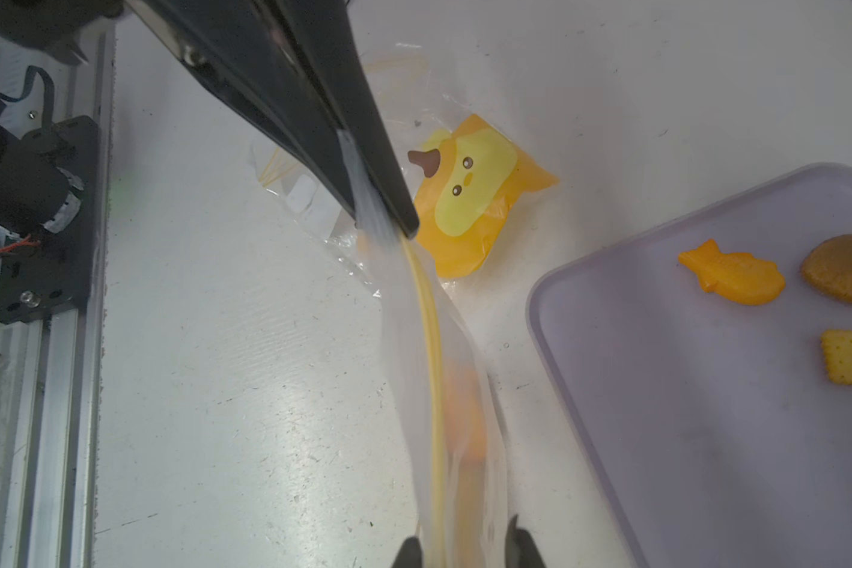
<question>Would packing the fish located at [745, 279] away shrink the tally of items right of the gripper in the camera's view?
A: no
B: yes</question>
<answer>B</answer>
<question>If someone looks at a mirrored copy of this photo, which side, right or left, should they search for the heart located at [841, 269]?
A: right
B: left</question>
<answer>B</answer>
<question>Would an arrow drawn from the gripper pointing toward the heart located at [841, 269] aim to the right or left?
A: right
B: left</question>
<answer>A</answer>
